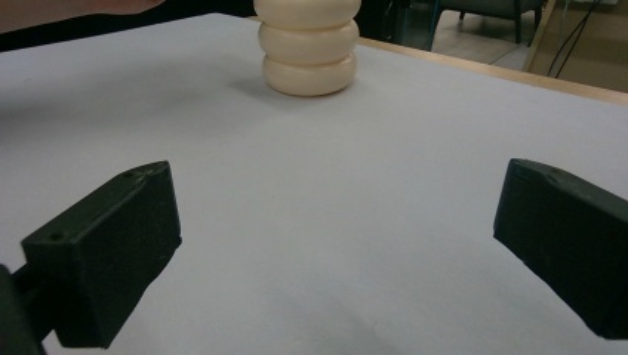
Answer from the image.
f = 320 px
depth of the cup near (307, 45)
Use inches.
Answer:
11.6
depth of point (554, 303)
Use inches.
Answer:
5.8
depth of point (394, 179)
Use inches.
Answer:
8.8
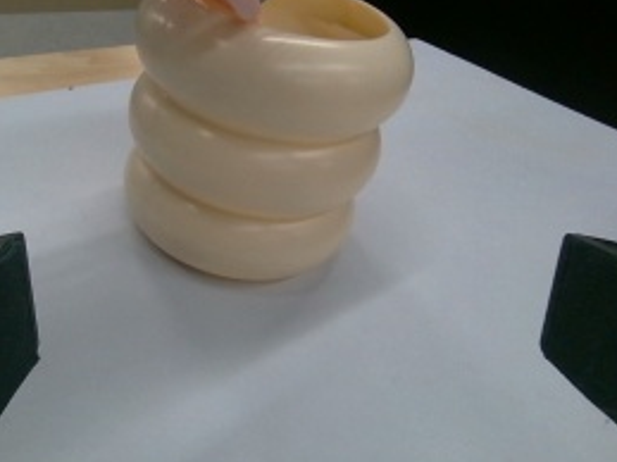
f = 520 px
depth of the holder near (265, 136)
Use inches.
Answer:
6.6
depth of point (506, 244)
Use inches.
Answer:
11.5
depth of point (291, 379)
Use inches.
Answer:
7.2
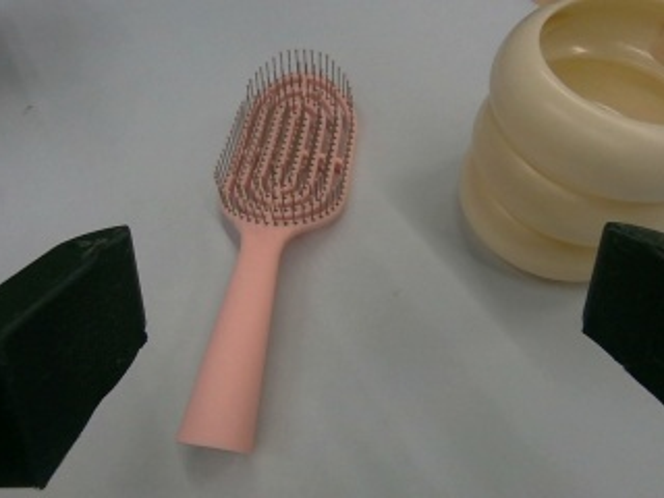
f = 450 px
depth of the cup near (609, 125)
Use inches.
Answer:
6.0
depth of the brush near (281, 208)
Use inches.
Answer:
9.4
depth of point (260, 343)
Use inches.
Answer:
7.7
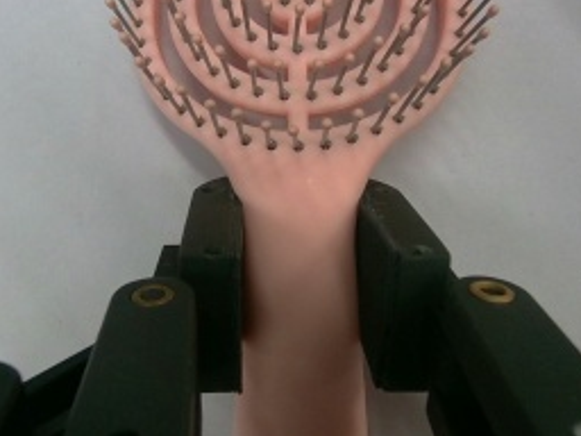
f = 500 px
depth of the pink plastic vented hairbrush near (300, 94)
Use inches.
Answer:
3.6
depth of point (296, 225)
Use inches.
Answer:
3.5
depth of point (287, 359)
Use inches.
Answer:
3.5
